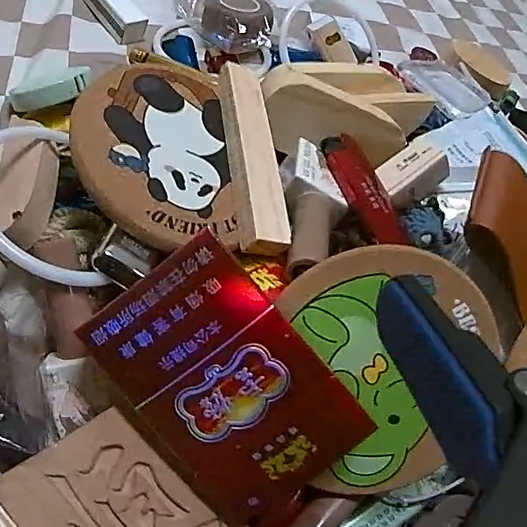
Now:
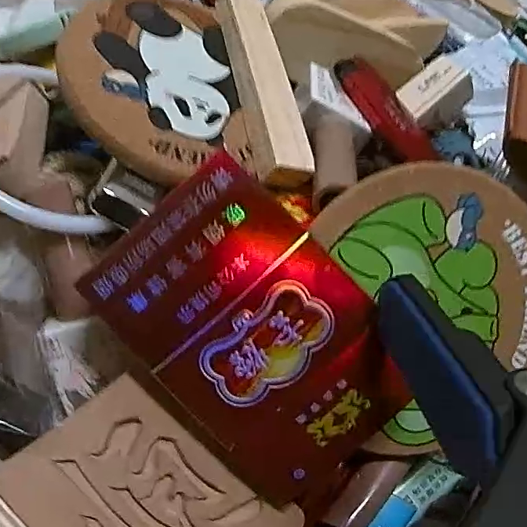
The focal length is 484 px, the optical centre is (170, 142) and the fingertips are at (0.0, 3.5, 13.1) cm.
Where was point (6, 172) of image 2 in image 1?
[18, 226]
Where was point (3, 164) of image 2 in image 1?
[16, 218]
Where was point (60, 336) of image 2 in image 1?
[59, 371]
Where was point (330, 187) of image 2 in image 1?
[301, 261]
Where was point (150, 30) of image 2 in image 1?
[155, 104]
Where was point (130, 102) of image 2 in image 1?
[132, 173]
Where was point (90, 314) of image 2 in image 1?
[86, 355]
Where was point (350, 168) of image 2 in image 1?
[323, 241]
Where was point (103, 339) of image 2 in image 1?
[96, 377]
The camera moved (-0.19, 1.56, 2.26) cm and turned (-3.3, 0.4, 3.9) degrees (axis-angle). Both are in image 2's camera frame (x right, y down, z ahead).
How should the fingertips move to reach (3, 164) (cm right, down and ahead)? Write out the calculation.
In image 1: (16, 218)
Lens distortion: too large to triangulate
Depth by eye ≈ 15.9 cm
Right of the camera ≈ -5.7 cm
Down from the camera ≈ 0.7 cm
Offset = (right, down, depth) - fingertips = (-5.7, 0.7, 15.9) - (0.0, 3.5, 13.1) = (-5.7, -2.8, 2.8) cm
Is that point where the fingertips would close? no
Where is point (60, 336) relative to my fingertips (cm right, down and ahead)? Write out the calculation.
In image 1: (59, 371)
Lens distortion: too large to triangulate
Depth by eye ≈ 13.7 cm
Right of the camera ≈ -3.4 cm
Down from the camera ≈ 5.9 cm
Offset = (right, down, depth) - fingertips = (-3.4, 5.9, 13.7) - (0.0, 3.5, 13.1) = (-3.4, 2.4, 0.6) cm
Is that point where the fingertips would close? no
